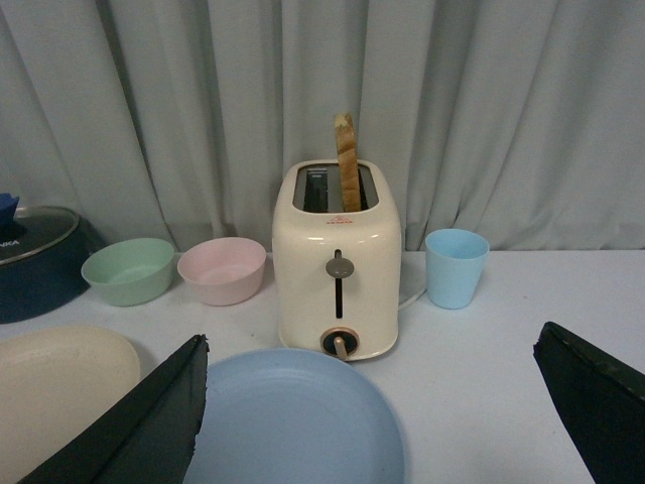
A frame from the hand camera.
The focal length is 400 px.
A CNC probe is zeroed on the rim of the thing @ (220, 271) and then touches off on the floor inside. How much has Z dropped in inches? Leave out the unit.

1.6

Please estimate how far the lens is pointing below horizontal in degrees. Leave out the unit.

30

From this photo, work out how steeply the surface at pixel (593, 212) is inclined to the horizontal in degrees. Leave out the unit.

82

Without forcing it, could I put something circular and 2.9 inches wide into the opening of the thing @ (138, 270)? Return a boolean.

true

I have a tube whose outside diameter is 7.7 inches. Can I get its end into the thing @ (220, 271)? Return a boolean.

false

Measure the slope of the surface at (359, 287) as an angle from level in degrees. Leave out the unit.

88

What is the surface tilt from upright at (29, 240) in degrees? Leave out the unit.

88

